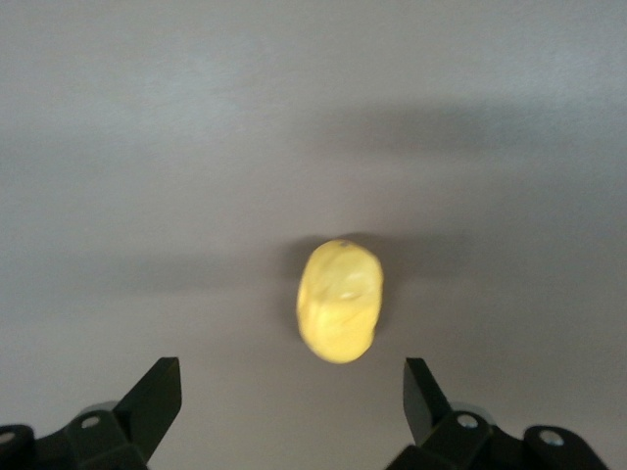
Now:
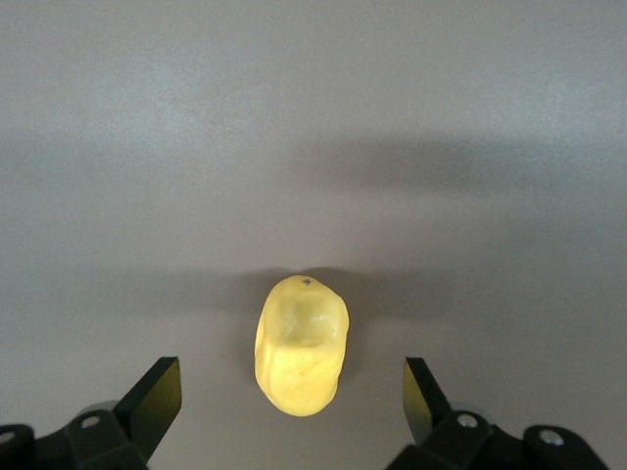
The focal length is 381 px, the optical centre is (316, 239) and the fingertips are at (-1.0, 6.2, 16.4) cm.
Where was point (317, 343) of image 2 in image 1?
[355, 297]
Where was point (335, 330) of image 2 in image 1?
[371, 285]
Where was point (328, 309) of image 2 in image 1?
[364, 267]
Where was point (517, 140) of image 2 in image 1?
[527, 108]
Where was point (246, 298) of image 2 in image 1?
[287, 263]
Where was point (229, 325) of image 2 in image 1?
[274, 288]
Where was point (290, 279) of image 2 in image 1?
[328, 243]
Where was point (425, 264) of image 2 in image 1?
[447, 225]
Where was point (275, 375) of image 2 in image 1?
[320, 327]
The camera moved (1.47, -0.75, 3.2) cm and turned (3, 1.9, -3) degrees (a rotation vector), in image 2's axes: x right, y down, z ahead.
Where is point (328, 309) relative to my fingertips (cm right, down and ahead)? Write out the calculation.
Same point in image 1: (364, 267)
Lens distortion: small
Without the rotation = (364, 267) rotated by (-3, -1.9, 3) degrees = (349, 289)
Shift in x = 349 - 328 = 21 px
Pixels from centre = 349 - 316 = 33 px
Depth = (focal length · move right - pixels from centre · move ahead) / shift = (381 · 1.47 - 33 · 3.2) / 21 = (560.07 - 105.6) / 21 = 454.47 / 21 = 21.6 cm
Right of the camera = (x - centre x) · depth / focal length = (328 - 316) · 21.6 / 381 = 0.7 cm
Down from the camera = (y - centre y) · depth / focal length = (309 - 239) · 21.6 / 381 = 4.0 cm
From the fingertips = (right, down, depth) - fingertips = (0.7, 4.0, 21.6) - (-1.0, 6.2, 16.4) = (1.7, -2.2, 5.2) cm
Is that point where the fingertips would close? no
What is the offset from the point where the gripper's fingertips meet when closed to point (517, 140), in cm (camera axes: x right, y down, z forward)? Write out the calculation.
Same point in image 1: (527, 108)
Lens distortion: small
Without the rotation = (527, 108) rotated by (-3, -1.9, 3) degrees = (513, 142)
Shift in x = 513 - 517 = -4 px, too small to triangulate
Estimated depth ≈ 22.7 cm
Right of the camera = (x - centre x) · depth / focal length = (517 - 316) · 22.7 / 381 = 12.0 cm
Down from the camera = (y - centre y) · depth / focal length = (140 - 239) · 22.7 / 381 = -5.9 cm
From the fingertips = (right, down, depth) - fingertips = (12.0, -5.9, 22.7) - (-1.0, 6.2, 16.4) = (13.0, -12.1, 6.3) cm
Is that point where the fingertips would close? no
